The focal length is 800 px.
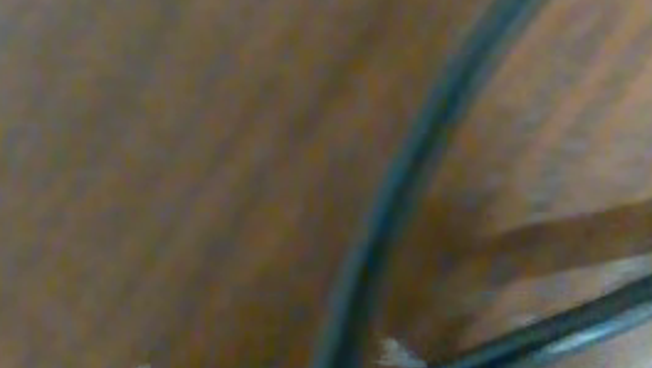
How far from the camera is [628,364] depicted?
0.10 m

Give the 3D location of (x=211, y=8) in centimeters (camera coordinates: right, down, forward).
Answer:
(-1.5, -2.2, 10.0)

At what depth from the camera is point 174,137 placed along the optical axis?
4.04 inches

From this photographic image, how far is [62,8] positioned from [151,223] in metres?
0.03

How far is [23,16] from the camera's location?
0.10m

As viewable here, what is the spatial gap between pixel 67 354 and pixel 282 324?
31mm

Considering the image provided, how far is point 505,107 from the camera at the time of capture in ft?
0.31

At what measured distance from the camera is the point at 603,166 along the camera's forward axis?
0.10 metres

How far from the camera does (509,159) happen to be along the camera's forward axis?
0.316 ft

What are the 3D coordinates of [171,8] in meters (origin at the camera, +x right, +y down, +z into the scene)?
(-0.020, -0.022, 0.101)

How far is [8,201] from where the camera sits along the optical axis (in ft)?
0.35

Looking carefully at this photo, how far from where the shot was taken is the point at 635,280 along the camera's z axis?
95 millimetres

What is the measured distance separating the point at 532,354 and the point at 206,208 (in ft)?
0.14

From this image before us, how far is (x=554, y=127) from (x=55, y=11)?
0.212ft

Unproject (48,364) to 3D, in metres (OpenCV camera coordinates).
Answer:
(-0.038, 0.025, 0.109)

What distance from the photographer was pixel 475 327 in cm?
9.9

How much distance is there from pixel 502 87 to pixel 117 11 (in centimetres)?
4.9

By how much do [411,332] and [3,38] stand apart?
66mm
